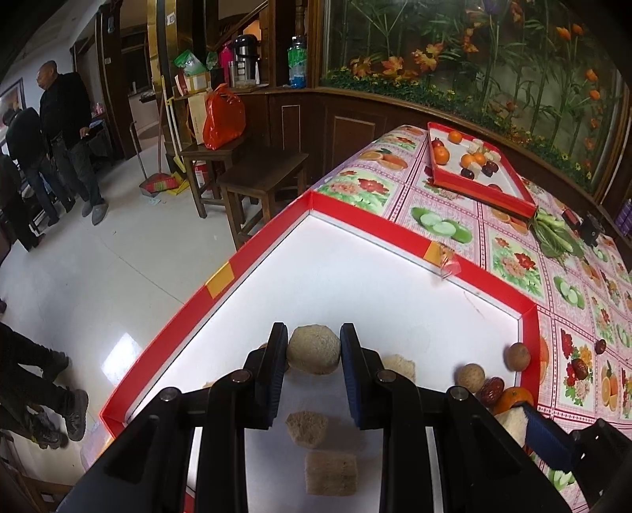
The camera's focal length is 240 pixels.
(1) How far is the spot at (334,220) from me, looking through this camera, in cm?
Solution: about 23.5 centimetres
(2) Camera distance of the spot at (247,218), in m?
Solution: about 1.383 metres
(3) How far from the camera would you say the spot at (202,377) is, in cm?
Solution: about 13.7 centimetres
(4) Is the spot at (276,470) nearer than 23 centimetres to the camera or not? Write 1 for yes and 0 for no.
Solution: 1
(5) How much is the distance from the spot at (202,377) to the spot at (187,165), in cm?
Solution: about 136.1 centimetres
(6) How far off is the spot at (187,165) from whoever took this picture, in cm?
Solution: about 115.4 centimetres
